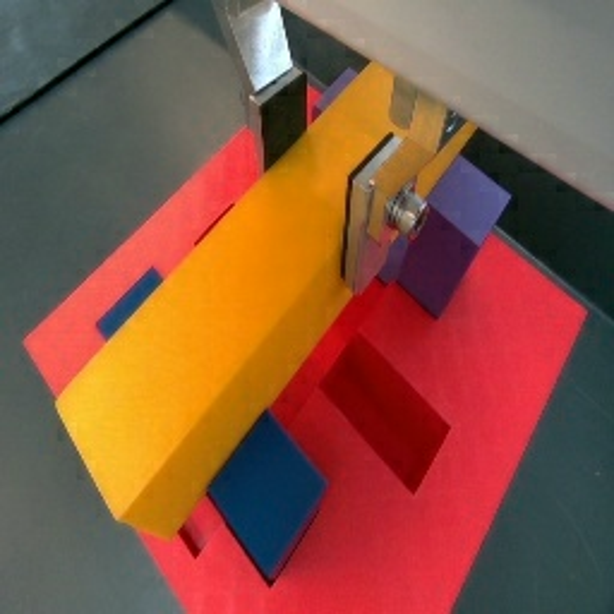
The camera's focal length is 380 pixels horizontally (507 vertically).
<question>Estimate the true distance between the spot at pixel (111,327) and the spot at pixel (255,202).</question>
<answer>I'd say 0.071 m.</answer>
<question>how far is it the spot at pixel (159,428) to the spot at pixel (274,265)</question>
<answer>It's about 0.051 m.</answer>
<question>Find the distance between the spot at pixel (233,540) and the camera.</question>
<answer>Roughly 0.173 m from the viewpoint.</answer>
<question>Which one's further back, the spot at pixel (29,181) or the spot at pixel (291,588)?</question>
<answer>The spot at pixel (29,181) is more distant.</answer>
